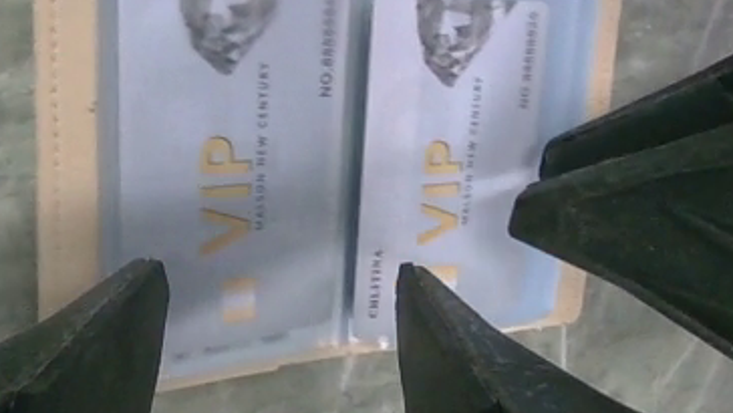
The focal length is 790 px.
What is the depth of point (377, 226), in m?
0.207
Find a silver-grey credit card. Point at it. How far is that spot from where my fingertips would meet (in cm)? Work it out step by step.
Where the fingertips would meet: pixel (316, 286), depth ≈ 14.9 cm
Silver-grey credit card: pixel (228, 192), depth ≈ 18.7 cm
Ahead = object depth − fingertip depth = 18.7 − 14.9 = 3.8 cm
Right of the fingertips ≈ -2.1 cm
Down from the fingertips ≈ -1.7 cm
Distance = √(ahead² + right² + down²) = √(3.8² + (-2.1)² + (-1.7)²) = 4.7 cm
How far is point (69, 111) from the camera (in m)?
0.166
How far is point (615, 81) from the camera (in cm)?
23.7
